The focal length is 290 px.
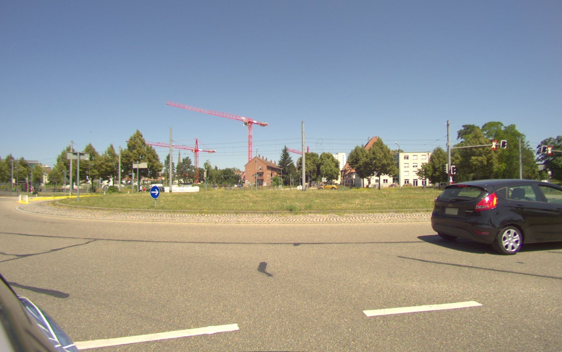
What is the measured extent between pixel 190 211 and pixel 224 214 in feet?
5.32

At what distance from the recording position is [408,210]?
11960mm

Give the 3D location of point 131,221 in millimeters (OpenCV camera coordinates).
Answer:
(-5314, 1657, 10694)

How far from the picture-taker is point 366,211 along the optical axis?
11.7 metres

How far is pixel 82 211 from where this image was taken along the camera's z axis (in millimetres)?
14268

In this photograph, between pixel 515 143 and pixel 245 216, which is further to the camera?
pixel 515 143

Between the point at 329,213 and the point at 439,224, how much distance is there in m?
5.67

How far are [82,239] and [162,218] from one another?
12.0 ft

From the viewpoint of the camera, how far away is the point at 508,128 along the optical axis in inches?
2284

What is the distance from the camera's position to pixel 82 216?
485 inches

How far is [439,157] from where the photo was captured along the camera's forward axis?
68.8 meters

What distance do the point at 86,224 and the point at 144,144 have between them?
229ft

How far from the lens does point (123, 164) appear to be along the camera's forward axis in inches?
2750

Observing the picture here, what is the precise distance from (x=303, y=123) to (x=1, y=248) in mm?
31996

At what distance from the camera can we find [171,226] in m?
9.62

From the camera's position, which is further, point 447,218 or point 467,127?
point 467,127

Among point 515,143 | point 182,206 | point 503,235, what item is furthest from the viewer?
point 515,143

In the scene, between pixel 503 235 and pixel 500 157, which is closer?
pixel 503 235

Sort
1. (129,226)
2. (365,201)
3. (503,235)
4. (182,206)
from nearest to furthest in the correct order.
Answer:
(503,235) → (129,226) → (182,206) → (365,201)

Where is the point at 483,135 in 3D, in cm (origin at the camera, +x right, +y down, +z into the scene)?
(3791, -710, 5361)

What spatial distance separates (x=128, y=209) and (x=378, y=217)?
36.2ft

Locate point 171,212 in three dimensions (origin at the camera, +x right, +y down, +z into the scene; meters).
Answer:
(-4.53, 1.56, 12.60)

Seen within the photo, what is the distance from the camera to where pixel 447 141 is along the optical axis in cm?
3587
